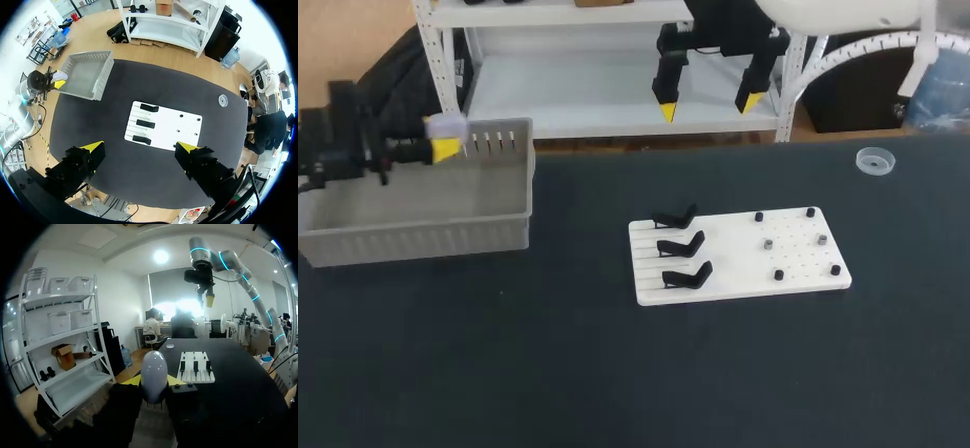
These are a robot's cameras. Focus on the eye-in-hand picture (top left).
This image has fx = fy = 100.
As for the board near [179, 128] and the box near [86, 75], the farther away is the box.
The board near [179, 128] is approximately 15.9 centimeters in width.
